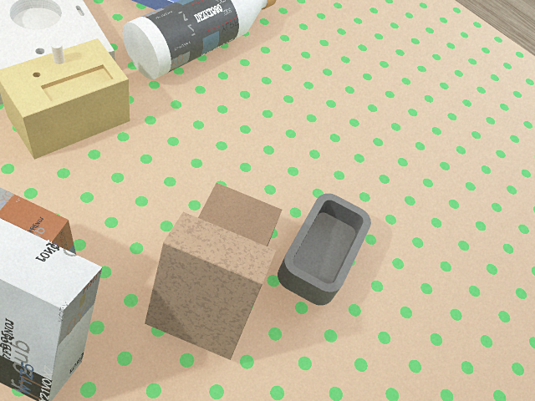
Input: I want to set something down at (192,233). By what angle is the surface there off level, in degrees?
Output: 17 degrees.
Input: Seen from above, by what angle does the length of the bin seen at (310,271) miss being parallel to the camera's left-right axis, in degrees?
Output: 63 degrees.
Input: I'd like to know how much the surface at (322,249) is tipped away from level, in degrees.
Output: 0 degrees.
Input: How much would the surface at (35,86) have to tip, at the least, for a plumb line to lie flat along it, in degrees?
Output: 90 degrees.
